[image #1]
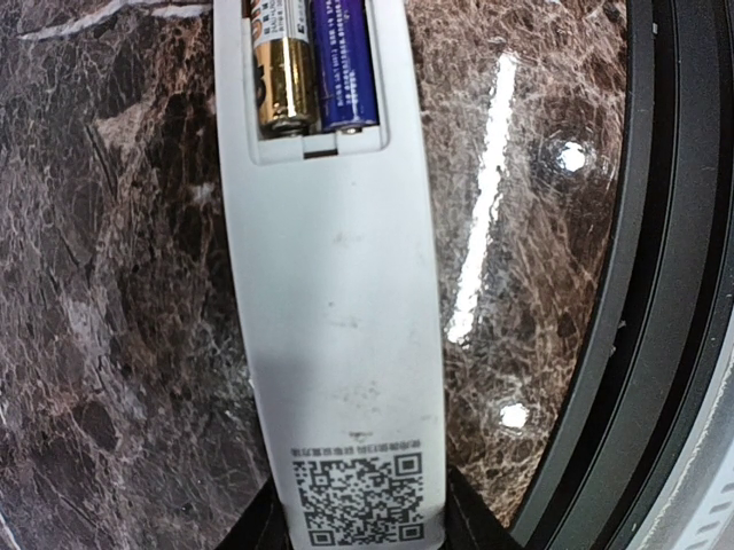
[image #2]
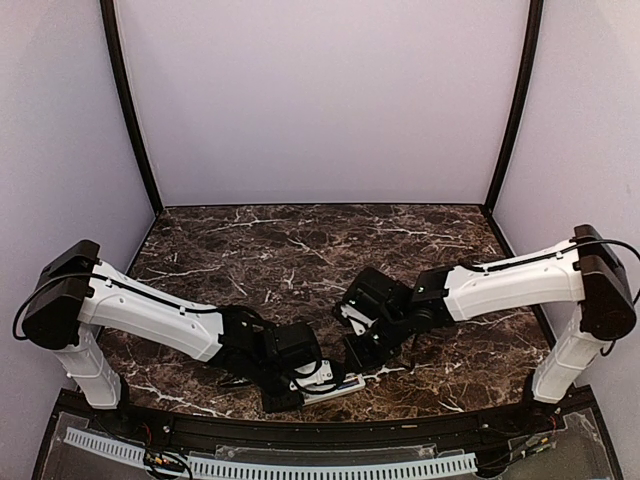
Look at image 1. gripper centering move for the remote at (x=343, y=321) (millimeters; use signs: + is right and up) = [-5, +53]
